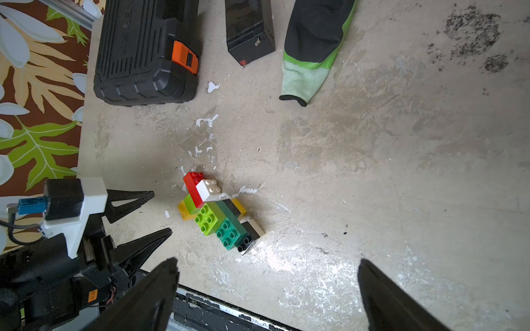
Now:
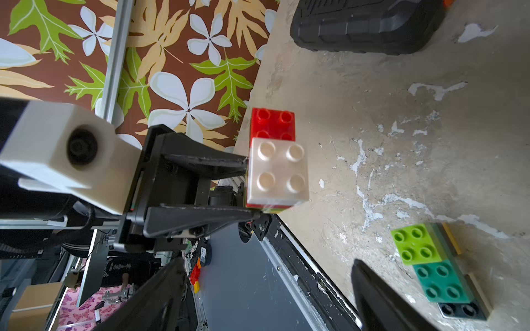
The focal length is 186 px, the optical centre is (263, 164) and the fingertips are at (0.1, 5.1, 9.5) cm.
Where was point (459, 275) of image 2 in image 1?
[234, 223]
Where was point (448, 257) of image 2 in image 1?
[227, 216]
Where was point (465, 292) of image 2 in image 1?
[238, 231]
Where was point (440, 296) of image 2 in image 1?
[230, 242]
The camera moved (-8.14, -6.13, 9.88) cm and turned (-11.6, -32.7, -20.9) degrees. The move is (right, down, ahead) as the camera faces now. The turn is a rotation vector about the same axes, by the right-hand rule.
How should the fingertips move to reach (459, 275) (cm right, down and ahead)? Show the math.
Same point in image 1: (234, 223)
Lens distortion: small
With the camera's turn undone = (234, 223) rotated by (11.6, 32.7, 20.9) degrees = (329, 191)
Parallax in x = 329 - 459 = -130 px
Pixels from centre = 329 - 263 = 66 px
Depth = (focal length × move right - pixels from centre × move ahead) / parallax = (186 × (-8.14) - 66 × 9.88) / (-130) = (-1514.04 - 652.08) / (-130) = -2166.12 / (-130) = 16.7 cm
Right of the camera ≈ 17.6 cm
Down from the camera ≈ 9.4 cm
Offset = (right, down, depth) - fingertips = (17.6, 9.4, 16.7) - (0.1, 5.1, 9.5) = (17.5, 4.3, 7.2) cm
Between the fingers? no
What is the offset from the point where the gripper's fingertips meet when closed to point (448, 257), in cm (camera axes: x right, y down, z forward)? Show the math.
Same point in image 1: (227, 216)
Lens distortion: small
With the camera's turn undone = (227, 216) rotated by (11.6, 32.7, 20.9) degrees = (325, 182)
Parallax in x = 325 - 448 = -123 px
Pixels from centre = 325 - 263 = 62 px
Depth = (focal length × move right - pixels from centre × move ahead) / parallax = (186 × (-8.14) - 62 × 9.88) / (-123) = (-1514.04 - 612.56) / (-123) = -2126.6 / (-123) = 17.3 cm
Right of the camera ≈ 17.3 cm
Down from the camera ≈ 8.0 cm
Offset = (right, down, depth) - fingertips = (17.3, 8.0, 17.3) - (0.1, 5.1, 9.5) = (17.2, 2.9, 7.8) cm
Between the fingers? no
